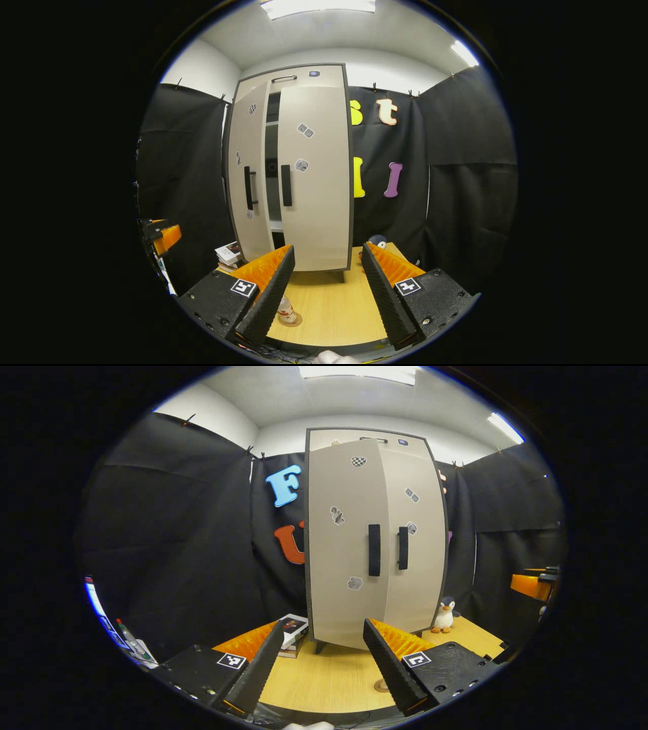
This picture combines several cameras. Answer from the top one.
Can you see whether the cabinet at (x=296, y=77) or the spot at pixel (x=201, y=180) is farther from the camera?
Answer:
The spot at pixel (x=201, y=180).
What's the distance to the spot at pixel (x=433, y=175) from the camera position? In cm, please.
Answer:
111.1 centimetres.
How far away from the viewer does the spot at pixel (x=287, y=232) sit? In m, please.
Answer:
0.529 metres.
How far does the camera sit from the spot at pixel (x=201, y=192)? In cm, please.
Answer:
104.7 centimetres.
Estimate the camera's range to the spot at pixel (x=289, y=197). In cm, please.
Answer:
50.0 centimetres.
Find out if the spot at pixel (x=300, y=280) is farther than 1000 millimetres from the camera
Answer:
No.
